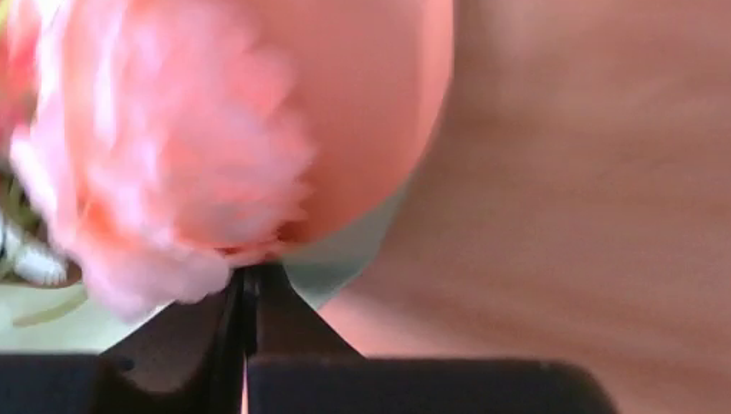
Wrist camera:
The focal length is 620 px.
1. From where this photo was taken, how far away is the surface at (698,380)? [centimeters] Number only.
12.0
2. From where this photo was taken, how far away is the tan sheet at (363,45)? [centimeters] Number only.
11.4
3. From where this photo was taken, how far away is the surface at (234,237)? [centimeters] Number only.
10.9
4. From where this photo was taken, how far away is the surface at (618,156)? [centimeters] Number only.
10.9
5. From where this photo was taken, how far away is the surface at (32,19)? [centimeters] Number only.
9.9
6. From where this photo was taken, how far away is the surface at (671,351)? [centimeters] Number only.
12.0
